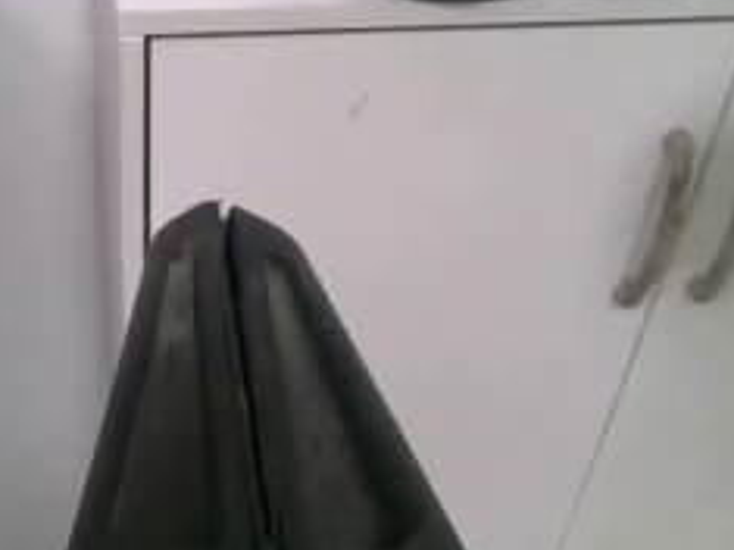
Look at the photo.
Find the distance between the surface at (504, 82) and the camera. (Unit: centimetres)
Around 42.8 cm.
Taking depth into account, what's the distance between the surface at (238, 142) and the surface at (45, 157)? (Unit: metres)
Around 0.253 m.
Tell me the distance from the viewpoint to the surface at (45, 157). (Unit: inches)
Around 24.4 in.
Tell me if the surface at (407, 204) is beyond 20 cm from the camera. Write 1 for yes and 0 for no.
1
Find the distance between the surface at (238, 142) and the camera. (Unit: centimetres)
Around 41.6 cm.
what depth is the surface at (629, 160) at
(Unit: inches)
Around 18.4 in.
